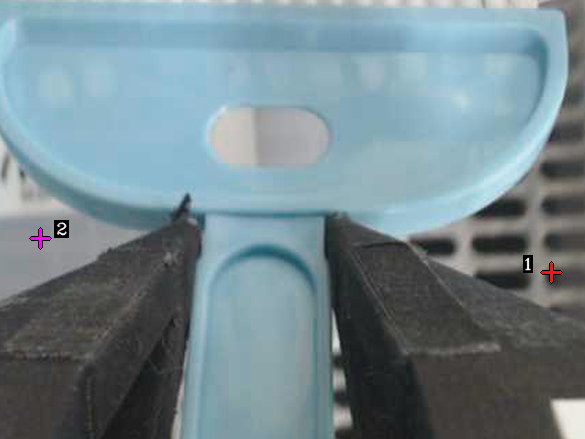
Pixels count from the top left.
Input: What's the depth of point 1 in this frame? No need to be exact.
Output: Approx. 35 cm
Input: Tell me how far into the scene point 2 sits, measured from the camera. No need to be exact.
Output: Approx. 26 cm
